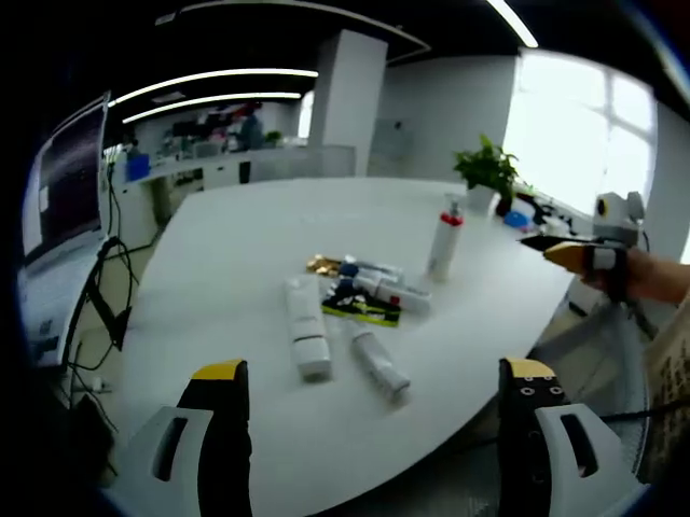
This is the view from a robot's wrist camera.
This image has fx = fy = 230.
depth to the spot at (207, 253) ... 16.5 in.
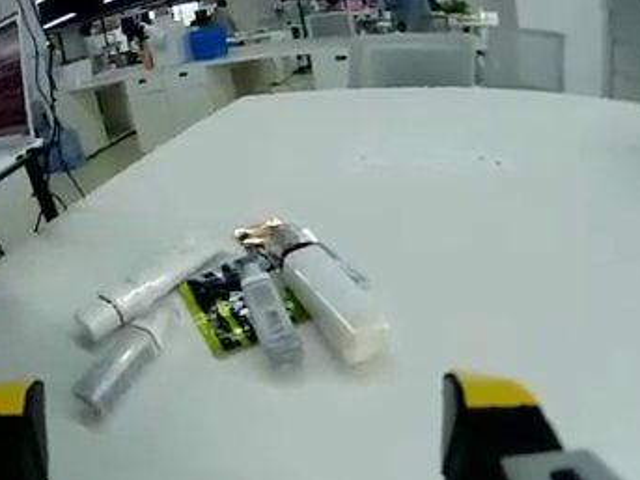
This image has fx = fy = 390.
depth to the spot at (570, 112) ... 31.3 in.
